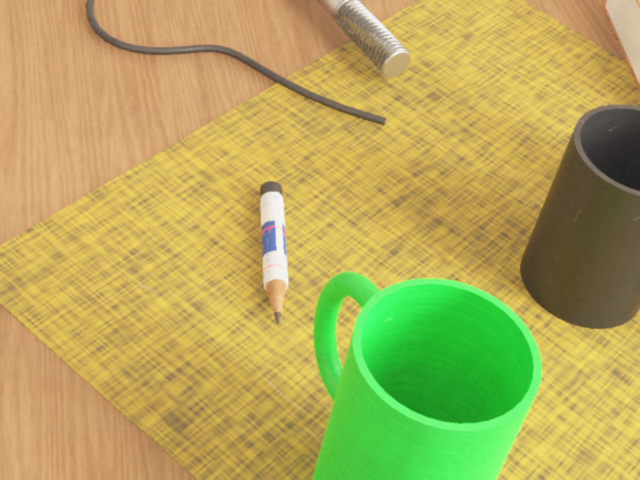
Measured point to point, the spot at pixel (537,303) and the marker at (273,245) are 13.6 cm apart.
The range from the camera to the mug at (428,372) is 48.9 cm.
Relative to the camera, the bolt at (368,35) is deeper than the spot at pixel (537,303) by 9.8 cm.
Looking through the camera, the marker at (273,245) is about 58.4 cm away.
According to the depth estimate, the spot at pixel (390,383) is 49.4 cm from the camera.
